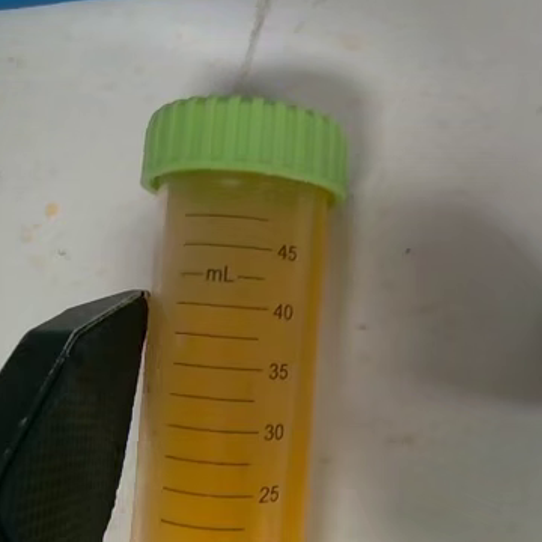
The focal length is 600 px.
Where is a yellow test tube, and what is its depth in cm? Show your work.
Pixel: (229, 407)
Endpoints: (146, 363), (314, 370)
Size in the image = sqrt((314 - 146)^2 + (370 - 363)^2) = 168 px
Physical size ≈ 2.8 cm
Distance = focal length * physical size / size in the image = 600 * 2.8 / 168 = 10.0 cm
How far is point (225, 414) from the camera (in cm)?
9.2
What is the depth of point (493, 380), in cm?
10.3
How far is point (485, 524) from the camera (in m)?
0.098
